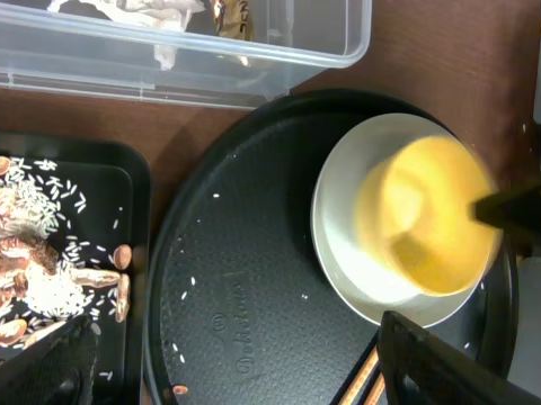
[INFO] tool-frame move to the shallow black tray @ column 274, row 343 (centimetres): 2.9 right; 16.6 down; 15.0 forward
